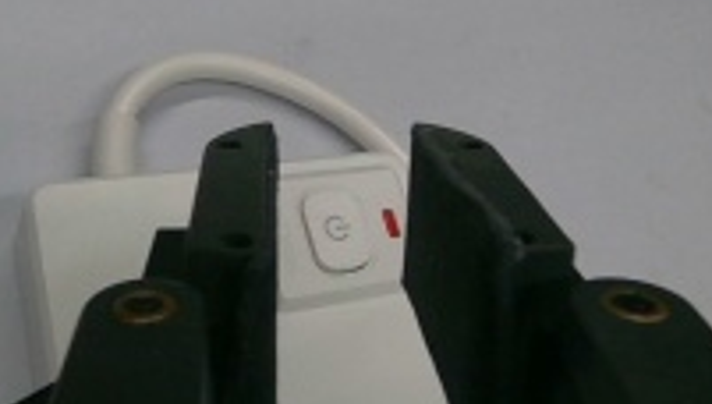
point (47,150) range from camera ... 17 centimeters.
pixel of the round power button ... (338,235)
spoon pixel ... No spoon in this image.
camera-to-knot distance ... Knot not found.
